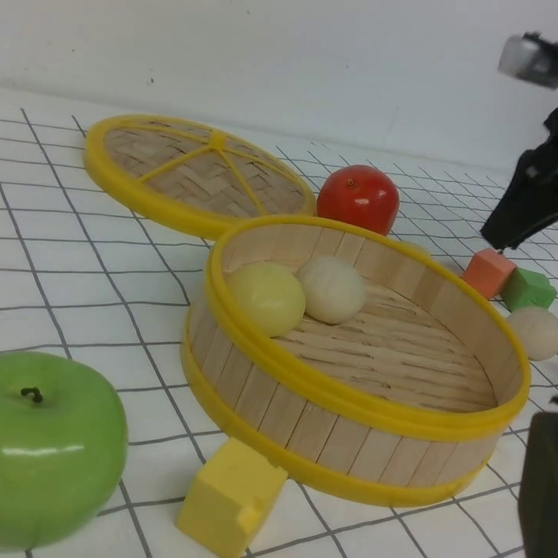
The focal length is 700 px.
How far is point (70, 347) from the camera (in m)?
0.406
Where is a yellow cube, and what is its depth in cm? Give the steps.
Position in the image: (235, 487)
Opposite edges: (196, 477), (263, 521)
Apparent size = sqrt((263 - 196)**2 + (521 - 477)**2) = 80 px
Actual size ~ 3.8 cm
Depth = focal length * actual size / apparent size = 700 * 3.8 / 80 = 33.2 cm
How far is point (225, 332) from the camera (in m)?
0.389
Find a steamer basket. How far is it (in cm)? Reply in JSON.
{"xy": [373, 401], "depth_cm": 35.7}
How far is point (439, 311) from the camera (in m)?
0.532
